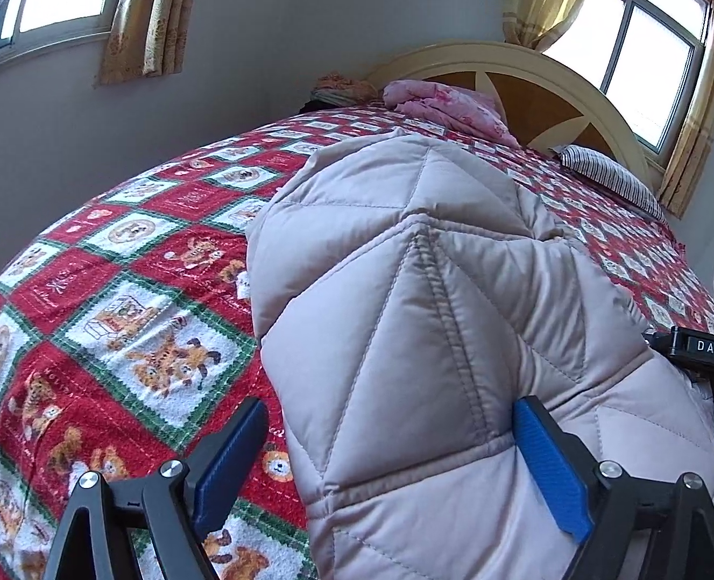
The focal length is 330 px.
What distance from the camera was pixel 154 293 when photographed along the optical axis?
226 mm

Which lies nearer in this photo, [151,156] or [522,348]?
[522,348]

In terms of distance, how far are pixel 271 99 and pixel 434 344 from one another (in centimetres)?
201.5

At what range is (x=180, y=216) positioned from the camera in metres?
0.32

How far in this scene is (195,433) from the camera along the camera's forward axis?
0.504 feet

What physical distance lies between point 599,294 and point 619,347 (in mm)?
26

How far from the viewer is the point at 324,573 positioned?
3.04 inches

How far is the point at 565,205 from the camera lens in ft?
2.33

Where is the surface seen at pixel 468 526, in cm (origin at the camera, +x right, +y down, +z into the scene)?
(2.9, 6.5, 7.0)

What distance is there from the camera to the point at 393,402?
9.0 centimetres

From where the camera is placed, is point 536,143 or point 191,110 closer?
point 191,110

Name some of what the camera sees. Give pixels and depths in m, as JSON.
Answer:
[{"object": "wooden headboard", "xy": [541, 104], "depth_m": 1.324}, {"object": "pink blanket", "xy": [444, 104], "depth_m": 1.144}, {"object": "striped pillow", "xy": [606, 179], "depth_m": 1.113}, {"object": "pale pink-beige quilted puffer jacket", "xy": [429, 325], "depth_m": 0.098}]

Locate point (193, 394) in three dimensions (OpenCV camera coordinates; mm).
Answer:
(-97, 59, 172)

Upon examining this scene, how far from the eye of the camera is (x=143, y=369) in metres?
0.17

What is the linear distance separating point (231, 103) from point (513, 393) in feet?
5.74

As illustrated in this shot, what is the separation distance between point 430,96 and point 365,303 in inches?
52.97

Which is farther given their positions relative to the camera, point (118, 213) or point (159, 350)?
point (118, 213)

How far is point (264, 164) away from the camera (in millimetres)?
471
